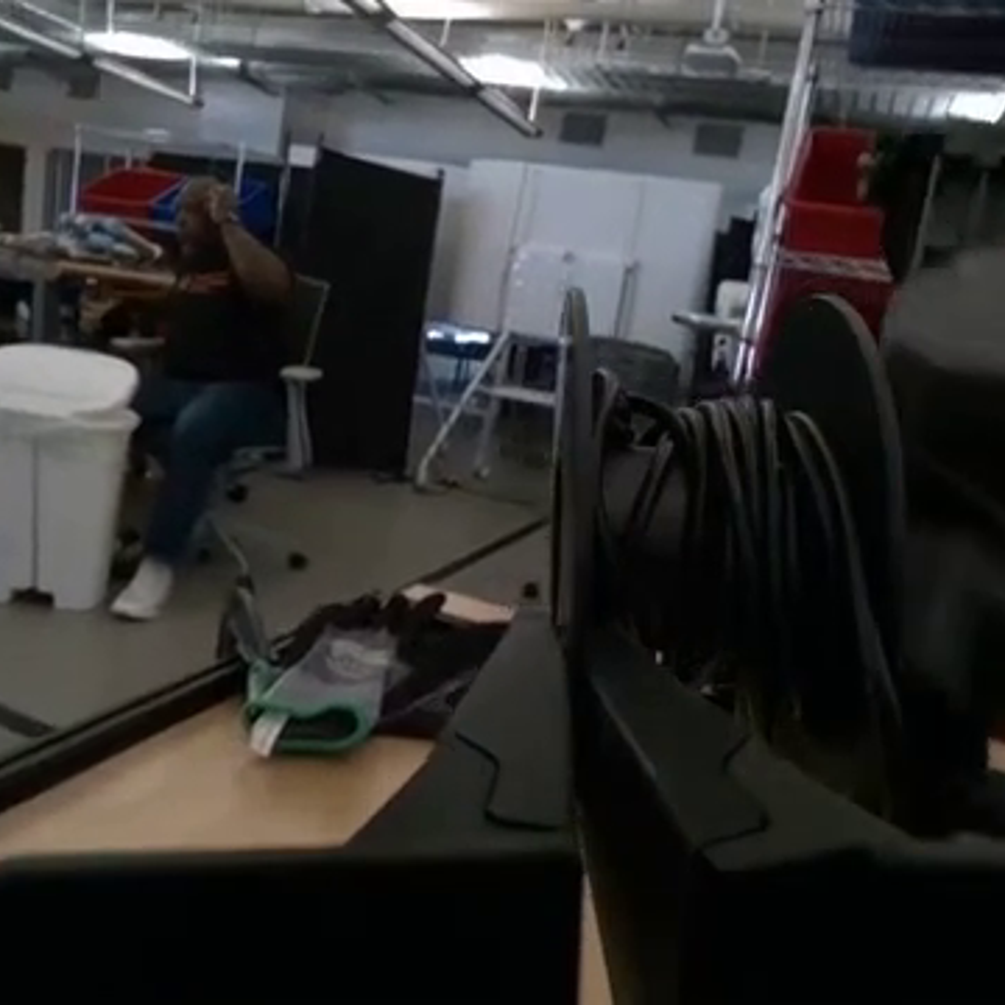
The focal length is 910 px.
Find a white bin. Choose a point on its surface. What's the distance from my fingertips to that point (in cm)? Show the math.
Where the fingertips would meet: pixel (589, 667), depth: about 11.0 cm
White bin: pixel (57, 420), depth: about 249.1 cm
Ahead = object depth - fingertip depth = 249.1 - 11.0 = 238.1 cm
Right of the fingertips: about -125.1 cm
Down from the fingertips: about -26.7 cm
Total distance = sqrt(ahead^2 + right^2 + down^2) = sqrt(238.1^2 + (-125.1)^2 + (-26.7)^2) = 270.3 cm
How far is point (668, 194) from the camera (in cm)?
455.2
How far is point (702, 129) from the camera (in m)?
4.657
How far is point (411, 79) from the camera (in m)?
4.930
